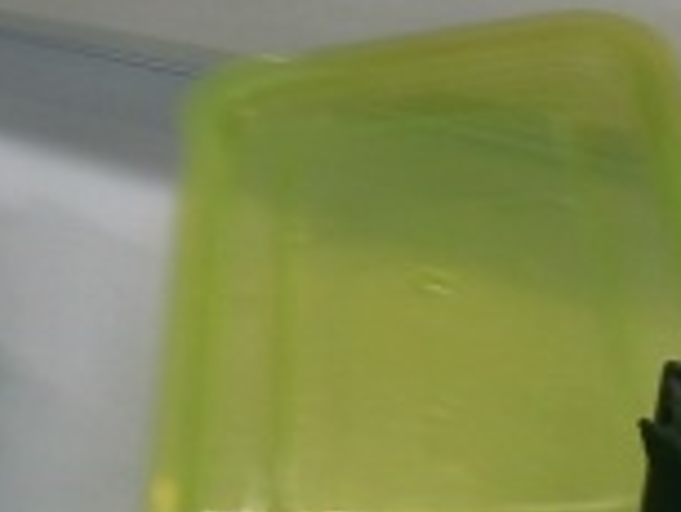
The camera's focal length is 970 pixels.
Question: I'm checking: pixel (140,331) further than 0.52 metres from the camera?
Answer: no

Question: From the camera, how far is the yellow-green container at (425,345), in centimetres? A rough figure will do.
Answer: Estimated at 21 centimetres.

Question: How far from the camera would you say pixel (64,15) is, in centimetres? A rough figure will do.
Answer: I'd say 34 centimetres.

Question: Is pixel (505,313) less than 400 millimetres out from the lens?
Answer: yes

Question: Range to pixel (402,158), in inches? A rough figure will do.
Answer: The camera is 9 inches from pixel (402,158).

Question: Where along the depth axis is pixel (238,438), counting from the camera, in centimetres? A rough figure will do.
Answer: Maybe 19 centimetres.

